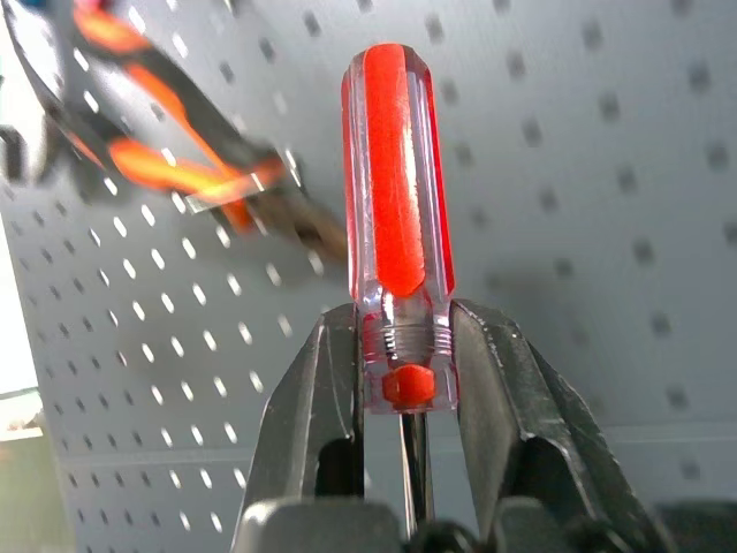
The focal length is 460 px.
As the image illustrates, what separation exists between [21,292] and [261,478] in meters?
0.308

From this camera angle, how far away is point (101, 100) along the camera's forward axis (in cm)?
23.2

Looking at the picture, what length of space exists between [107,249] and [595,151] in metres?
0.246

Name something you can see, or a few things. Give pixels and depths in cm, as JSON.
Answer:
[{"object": "screwdriver", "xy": [399, 219], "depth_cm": 9.7}]

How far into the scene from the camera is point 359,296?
9.7 cm

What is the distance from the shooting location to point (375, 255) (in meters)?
0.096

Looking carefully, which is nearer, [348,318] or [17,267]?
[348,318]

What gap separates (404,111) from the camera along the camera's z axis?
10.3 centimetres

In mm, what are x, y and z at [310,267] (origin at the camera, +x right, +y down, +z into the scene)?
(-25, -5, 200)

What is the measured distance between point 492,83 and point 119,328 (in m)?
0.231

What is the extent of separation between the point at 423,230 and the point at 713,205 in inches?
4.20

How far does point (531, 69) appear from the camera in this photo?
0.518ft

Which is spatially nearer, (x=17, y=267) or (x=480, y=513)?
(x=480, y=513)

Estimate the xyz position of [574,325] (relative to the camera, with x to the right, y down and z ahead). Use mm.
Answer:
(73, 16, 160)

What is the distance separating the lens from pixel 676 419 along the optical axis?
5.91 inches

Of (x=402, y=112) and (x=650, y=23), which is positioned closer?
(x=402, y=112)

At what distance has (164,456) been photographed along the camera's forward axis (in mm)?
254

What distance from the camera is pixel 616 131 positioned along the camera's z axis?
150 millimetres
